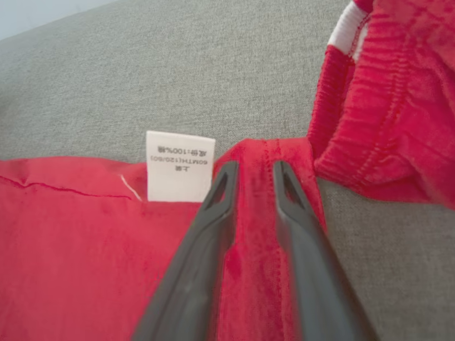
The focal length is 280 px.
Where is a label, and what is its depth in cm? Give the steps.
Pixel: (180, 153)
Opposite edges: (147, 165), (212, 168)
Span in the image = √((212 - 147)² + (168 - 165)²) = 65 px
Actual span ≈ 2.5 cm
Distance from the camera = focal length × actual span / span in the image = 280 × 2.5 / 65 = 10.8 cm
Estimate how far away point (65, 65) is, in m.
0.227
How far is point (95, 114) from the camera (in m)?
0.178
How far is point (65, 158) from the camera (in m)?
0.153
